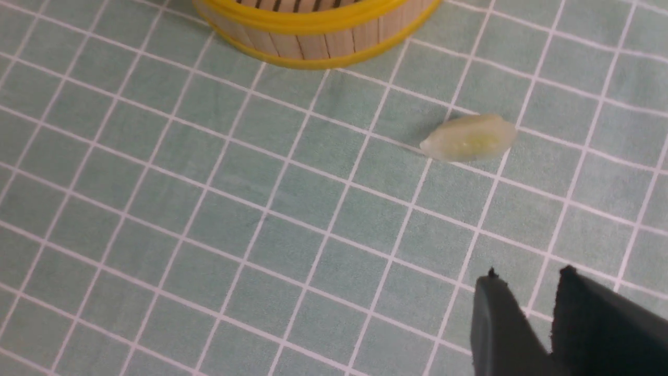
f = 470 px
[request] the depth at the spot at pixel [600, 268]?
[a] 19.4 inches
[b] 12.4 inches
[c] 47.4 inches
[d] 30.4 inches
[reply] [b]
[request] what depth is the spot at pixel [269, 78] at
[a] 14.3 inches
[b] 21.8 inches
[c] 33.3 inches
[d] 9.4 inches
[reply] [a]
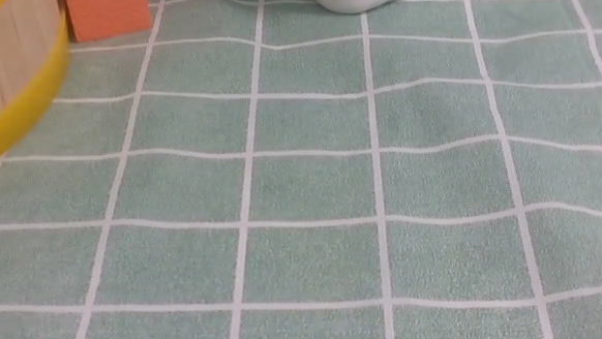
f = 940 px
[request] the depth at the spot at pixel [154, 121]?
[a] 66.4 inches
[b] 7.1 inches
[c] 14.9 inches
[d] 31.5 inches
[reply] [c]
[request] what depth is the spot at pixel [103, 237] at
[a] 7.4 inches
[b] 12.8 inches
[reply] [b]
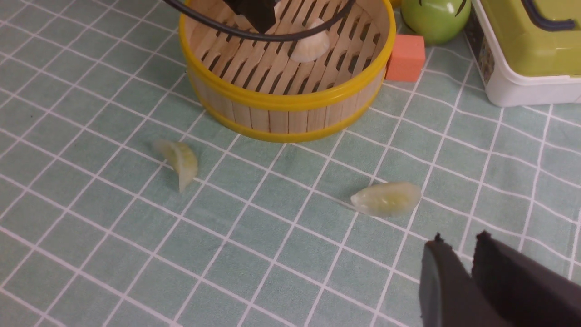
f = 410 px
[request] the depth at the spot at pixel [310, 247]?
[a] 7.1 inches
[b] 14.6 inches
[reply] [b]
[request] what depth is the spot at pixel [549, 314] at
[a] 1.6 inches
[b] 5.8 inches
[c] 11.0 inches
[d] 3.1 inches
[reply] [d]
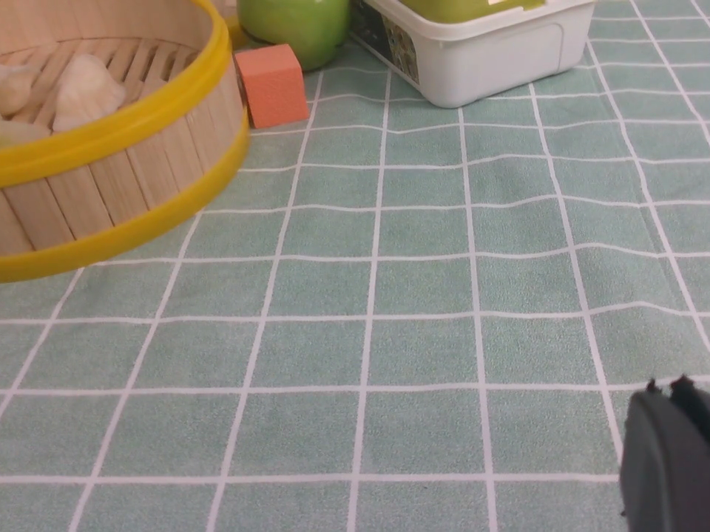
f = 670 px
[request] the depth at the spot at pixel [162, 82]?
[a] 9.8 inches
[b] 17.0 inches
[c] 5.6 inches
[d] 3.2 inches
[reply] [b]
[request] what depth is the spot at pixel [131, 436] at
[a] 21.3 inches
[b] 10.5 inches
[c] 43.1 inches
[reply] [b]
